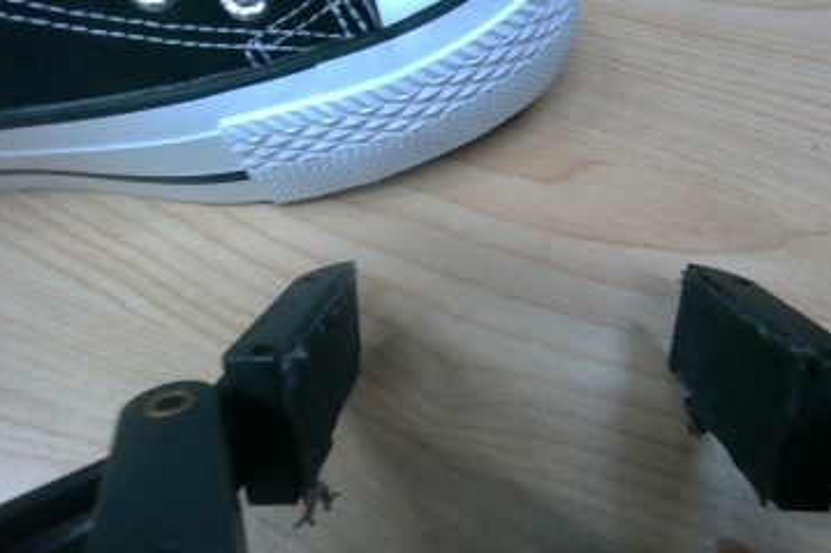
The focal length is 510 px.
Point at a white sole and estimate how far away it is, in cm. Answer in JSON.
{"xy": [339, 123], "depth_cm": 10.5}
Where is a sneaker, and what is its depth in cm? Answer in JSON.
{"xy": [200, 100], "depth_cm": 10.0}
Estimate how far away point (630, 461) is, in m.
0.10
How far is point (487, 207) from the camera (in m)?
0.13
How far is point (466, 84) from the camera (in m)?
0.11
